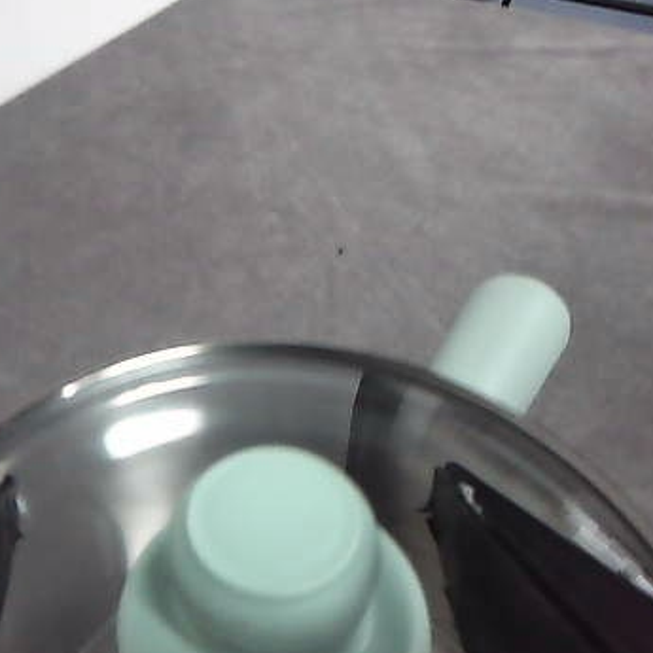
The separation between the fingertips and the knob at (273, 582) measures 0.5 in.
